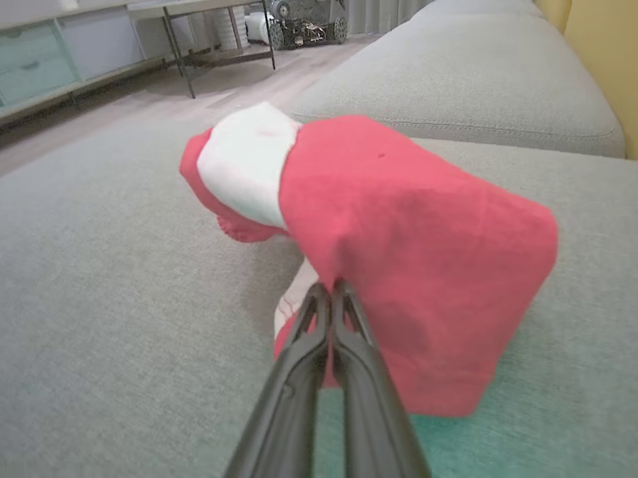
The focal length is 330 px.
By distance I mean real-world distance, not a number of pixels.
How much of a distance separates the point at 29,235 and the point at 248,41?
11.947 feet

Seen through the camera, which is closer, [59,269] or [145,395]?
[145,395]

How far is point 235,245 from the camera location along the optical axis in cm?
22.7

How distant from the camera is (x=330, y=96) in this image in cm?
59.6

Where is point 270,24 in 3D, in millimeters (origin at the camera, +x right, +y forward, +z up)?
(-422, 2976, 1861)

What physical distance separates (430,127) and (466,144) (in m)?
0.186

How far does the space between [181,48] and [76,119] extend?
43.25 inches

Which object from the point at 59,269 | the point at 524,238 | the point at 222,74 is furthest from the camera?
the point at 222,74

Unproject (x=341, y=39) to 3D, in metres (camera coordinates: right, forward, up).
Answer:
(0.200, 3.035, 1.771)

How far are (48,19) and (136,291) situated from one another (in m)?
2.341

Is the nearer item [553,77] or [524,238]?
[524,238]

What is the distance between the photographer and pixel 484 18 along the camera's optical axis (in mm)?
1098

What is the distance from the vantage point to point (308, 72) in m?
2.273

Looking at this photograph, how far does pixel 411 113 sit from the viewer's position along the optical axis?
0.523 m

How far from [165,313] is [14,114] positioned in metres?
2.511

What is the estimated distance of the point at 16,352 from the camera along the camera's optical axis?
0.609ft

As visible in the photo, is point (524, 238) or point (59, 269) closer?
point (524, 238)

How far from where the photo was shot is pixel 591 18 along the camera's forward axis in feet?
2.693

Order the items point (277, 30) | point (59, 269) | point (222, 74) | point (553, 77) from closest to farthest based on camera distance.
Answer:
point (59, 269), point (553, 77), point (222, 74), point (277, 30)

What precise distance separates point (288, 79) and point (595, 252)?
2260mm

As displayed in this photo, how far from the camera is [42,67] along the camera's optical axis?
1.784 metres

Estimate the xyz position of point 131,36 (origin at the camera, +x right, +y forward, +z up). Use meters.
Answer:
(-1.203, 2.194, 1.301)

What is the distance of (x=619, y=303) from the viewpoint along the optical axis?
0.515ft
